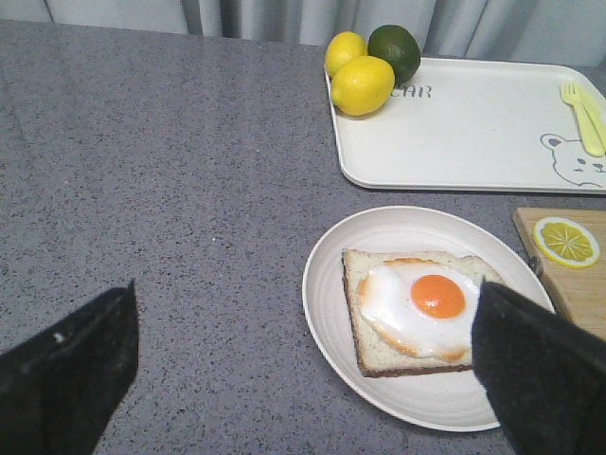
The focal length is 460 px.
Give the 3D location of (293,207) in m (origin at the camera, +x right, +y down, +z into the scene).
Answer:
(-0.011, 0.001, 0.456)

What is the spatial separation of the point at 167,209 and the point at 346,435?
0.250 meters

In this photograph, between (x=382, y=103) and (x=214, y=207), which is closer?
(x=214, y=207)

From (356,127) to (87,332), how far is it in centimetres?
49.5

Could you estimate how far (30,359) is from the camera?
0.072 meters

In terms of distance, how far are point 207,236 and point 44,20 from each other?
0.475 metres

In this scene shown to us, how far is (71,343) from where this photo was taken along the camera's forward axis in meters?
0.079

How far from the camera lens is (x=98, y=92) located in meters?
0.559

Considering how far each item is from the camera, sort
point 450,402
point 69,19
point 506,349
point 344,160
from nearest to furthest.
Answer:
point 506,349
point 450,402
point 344,160
point 69,19

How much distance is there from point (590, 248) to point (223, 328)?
33.3 cm

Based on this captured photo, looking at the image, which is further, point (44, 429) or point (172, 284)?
point (172, 284)

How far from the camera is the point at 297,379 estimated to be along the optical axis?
1.106 feet

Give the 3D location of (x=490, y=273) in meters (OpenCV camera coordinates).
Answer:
(0.157, 0.057, 0.395)

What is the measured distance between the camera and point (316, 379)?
0.339 m

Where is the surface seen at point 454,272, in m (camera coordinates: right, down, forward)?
(0.126, 0.055, 0.387)

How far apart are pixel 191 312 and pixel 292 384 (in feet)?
0.316

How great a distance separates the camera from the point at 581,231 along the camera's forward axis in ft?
1.442

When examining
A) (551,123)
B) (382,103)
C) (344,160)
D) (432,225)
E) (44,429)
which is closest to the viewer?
(44,429)

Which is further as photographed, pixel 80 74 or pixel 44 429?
pixel 80 74

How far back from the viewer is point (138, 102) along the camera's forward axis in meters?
0.551

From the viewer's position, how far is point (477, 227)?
1.378 ft

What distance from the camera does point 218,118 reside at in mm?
544

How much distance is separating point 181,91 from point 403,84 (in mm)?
292
